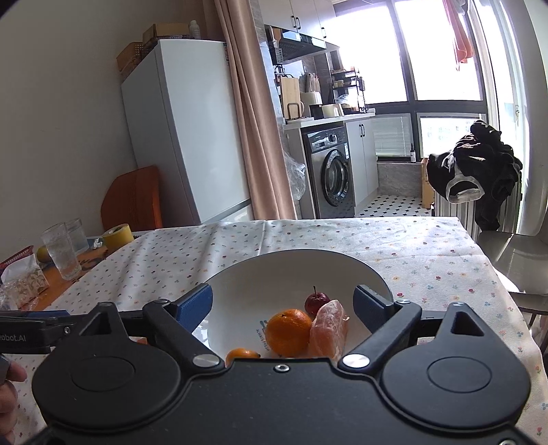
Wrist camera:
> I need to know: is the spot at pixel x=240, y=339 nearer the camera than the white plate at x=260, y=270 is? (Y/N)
Y.
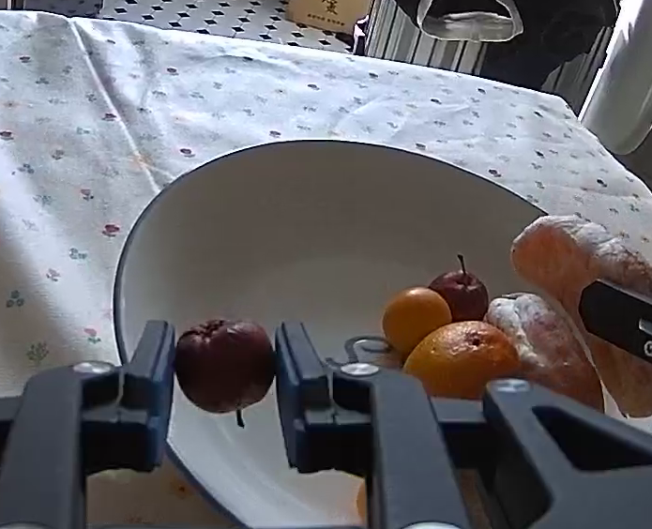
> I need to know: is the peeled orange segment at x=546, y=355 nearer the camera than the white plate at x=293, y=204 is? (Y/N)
Y.
